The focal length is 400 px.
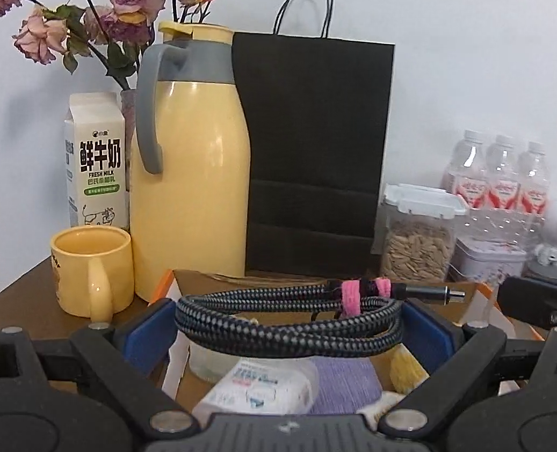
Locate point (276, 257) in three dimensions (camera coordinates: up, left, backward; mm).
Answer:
(-45, 3, -567)

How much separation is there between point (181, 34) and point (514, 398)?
41.5cm

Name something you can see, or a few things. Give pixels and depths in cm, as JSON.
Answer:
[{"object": "white packet", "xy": [258, 387], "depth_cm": 26.3}, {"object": "pink strap", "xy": [351, 298], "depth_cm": 15.3}]

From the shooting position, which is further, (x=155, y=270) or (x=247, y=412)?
(x=155, y=270)

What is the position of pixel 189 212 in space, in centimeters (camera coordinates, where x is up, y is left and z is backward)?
(1.3, 9.2, -40.9)

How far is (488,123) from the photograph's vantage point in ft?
1.941

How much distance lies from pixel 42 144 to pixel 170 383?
589mm

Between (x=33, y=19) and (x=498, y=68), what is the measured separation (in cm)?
69.5

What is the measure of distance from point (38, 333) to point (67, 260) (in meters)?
0.085

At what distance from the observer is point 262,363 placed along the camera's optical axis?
292 millimetres

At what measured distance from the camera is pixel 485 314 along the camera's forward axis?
1.209 feet

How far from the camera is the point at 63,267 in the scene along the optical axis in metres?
0.378

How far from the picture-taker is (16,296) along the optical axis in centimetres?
40.8

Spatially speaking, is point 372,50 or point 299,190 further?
point 299,190

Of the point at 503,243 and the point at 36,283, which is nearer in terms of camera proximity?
the point at 36,283

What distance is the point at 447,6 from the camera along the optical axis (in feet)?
1.768

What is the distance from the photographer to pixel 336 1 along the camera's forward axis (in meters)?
0.555

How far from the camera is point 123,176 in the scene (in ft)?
1.687
